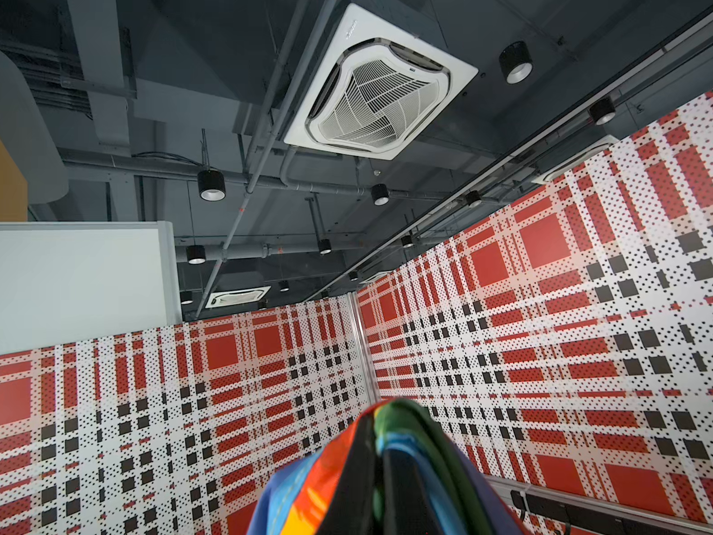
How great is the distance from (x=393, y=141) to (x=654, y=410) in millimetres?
2173

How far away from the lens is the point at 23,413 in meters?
0.630

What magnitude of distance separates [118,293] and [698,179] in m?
1.097

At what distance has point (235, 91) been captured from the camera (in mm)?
2008

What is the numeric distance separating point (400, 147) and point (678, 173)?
85.62 inches

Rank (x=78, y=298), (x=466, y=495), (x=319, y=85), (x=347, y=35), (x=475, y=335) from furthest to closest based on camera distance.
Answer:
(x=319, y=85) → (x=347, y=35) → (x=78, y=298) → (x=475, y=335) → (x=466, y=495)

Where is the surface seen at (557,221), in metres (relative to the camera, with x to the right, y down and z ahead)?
(0.329, -0.070, 0.465)

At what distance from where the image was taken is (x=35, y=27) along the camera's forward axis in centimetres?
153.6

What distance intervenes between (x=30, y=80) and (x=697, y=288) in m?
2.520

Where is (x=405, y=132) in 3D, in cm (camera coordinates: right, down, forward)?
(37.7, -94.0, 220.3)

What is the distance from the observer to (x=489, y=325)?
1.948ft

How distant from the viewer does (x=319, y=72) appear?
5.236ft

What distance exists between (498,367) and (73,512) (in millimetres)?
841

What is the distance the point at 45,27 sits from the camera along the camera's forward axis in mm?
1554

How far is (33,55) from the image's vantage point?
5.019ft

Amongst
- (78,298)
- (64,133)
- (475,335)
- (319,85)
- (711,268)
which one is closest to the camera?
(711,268)

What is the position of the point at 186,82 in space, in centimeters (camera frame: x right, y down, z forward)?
(-99.3, -102.8, 186.3)

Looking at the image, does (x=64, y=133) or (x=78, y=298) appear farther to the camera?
(x=64, y=133)

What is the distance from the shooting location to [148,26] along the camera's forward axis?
1.835m

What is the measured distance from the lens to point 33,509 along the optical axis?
603 millimetres

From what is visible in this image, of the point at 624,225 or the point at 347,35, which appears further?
the point at 347,35

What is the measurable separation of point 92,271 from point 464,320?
873 millimetres

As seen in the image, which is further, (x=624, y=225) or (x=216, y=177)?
(x=216, y=177)
